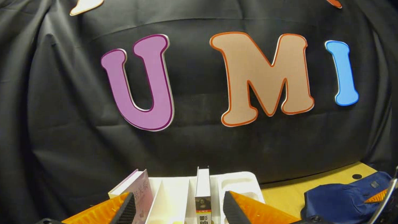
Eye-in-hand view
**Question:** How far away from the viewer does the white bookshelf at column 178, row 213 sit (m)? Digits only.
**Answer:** 0.456

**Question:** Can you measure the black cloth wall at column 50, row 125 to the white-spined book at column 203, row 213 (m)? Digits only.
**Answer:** 0.676

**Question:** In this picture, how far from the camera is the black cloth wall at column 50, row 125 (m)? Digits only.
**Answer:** 0.501

